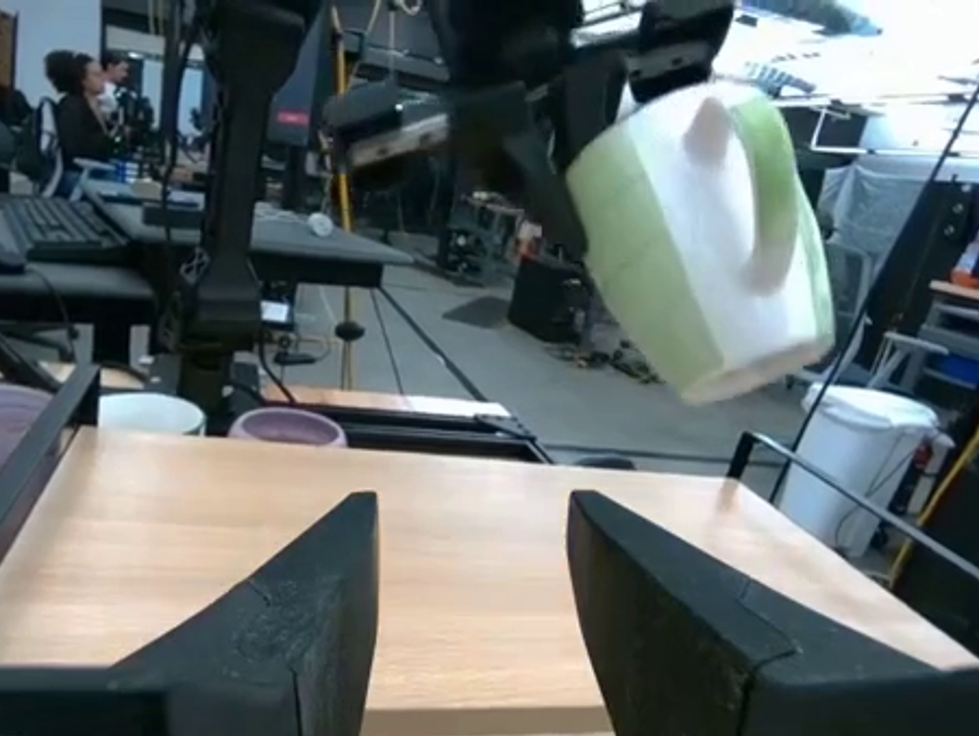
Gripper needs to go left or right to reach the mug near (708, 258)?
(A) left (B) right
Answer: B
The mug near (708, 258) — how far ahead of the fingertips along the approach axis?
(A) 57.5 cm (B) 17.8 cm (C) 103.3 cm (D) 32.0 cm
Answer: B
